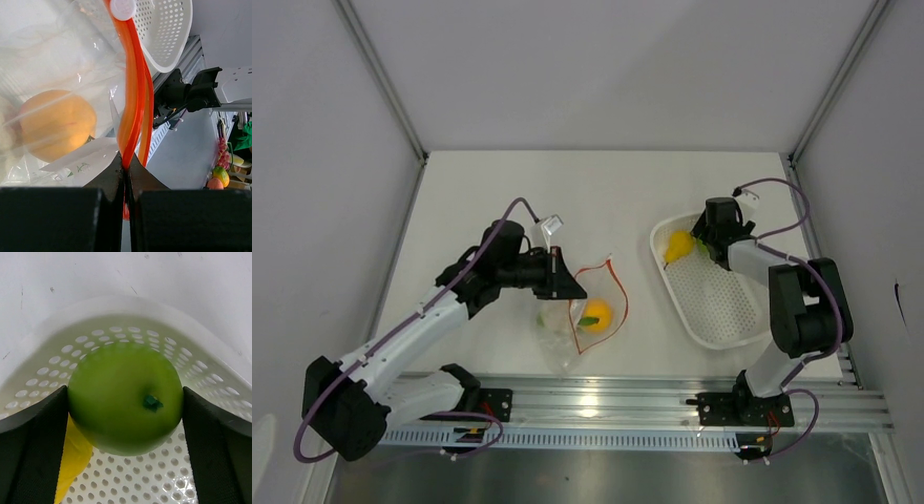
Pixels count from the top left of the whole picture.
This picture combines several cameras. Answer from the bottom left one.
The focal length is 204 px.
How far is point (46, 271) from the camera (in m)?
0.238
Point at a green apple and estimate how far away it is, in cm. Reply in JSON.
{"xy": [113, 383], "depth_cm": 11.1}
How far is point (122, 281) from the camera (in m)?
0.223
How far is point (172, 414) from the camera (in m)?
0.119
